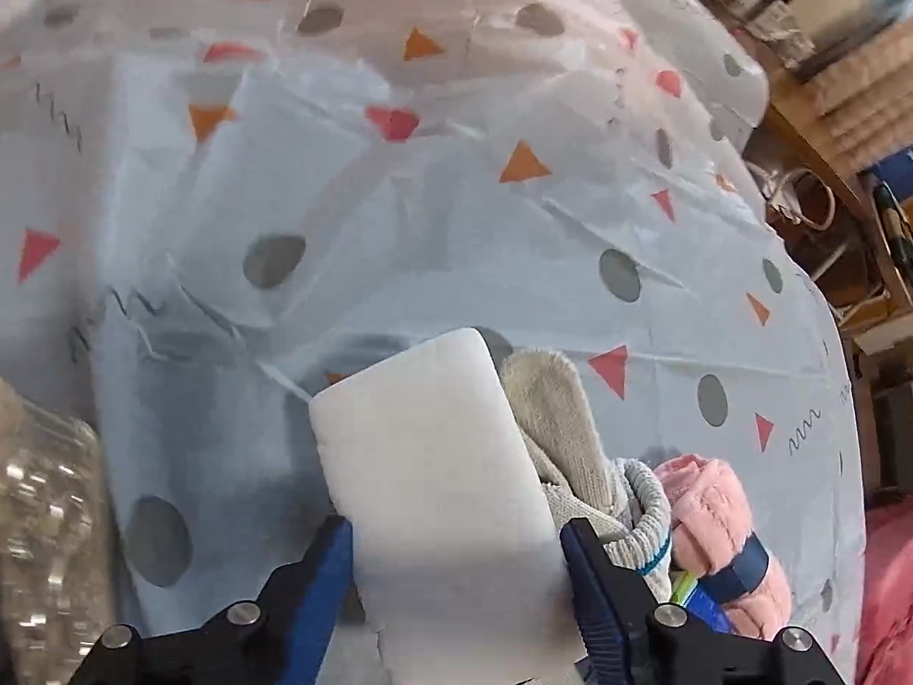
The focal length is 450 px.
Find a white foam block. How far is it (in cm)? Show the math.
Location: (439, 517)
Opposite edges: (355, 547), (540, 491)
Size in pixels = √((540 − 355)² + (547 − 491)²) = 193 px
Physical size ≈ 5.5 cm
Distance = focal length × physical size / size in pixels = 450 × 5.5 / 193 = 12.8 cm
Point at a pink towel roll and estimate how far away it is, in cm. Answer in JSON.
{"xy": [717, 517], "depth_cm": 17.6}
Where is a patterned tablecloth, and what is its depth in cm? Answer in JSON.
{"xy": [385, 221], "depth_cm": 17.2}
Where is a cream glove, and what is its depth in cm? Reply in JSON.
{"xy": [562, 435], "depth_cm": 15.1}
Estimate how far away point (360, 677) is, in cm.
14.5
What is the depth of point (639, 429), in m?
0.214
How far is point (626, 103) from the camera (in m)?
0.226
